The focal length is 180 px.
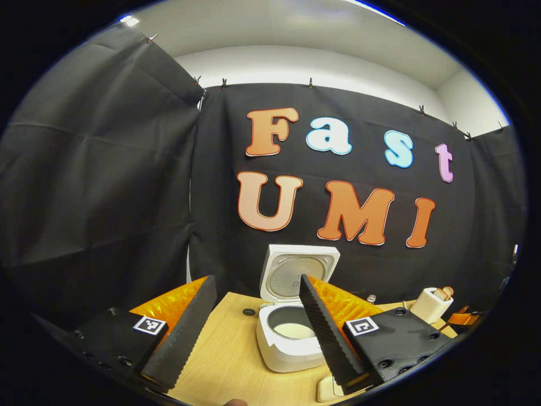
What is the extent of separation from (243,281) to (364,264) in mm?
663

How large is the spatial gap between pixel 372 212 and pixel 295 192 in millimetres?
394

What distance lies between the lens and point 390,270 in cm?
73.8

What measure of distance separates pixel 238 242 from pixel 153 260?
0.450 m

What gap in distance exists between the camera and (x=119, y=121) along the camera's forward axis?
16.48 inches

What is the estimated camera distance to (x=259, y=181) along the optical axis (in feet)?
2.842

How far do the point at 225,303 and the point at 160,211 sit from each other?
56.6cm

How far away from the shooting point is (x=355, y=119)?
788 millimetres

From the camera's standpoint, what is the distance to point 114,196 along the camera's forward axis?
461 millimetres

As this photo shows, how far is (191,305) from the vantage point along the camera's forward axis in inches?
3.50

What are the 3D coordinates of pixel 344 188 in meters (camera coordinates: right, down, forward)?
(0.342, -0.078, 0.779)

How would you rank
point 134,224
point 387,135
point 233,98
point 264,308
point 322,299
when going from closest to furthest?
point 322,299
point 264,308
point 134,224
point 387,135
point 233,98

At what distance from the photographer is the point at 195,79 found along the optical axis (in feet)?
2.636

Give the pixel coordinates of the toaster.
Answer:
[431, 304]

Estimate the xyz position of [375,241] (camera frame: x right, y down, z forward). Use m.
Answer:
(0.512, 0.207, 0.756)

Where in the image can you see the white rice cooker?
(291, 344)

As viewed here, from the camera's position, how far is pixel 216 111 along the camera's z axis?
0.927 m

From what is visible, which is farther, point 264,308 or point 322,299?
point 264,308

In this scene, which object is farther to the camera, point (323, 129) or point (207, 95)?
point (207, 95)
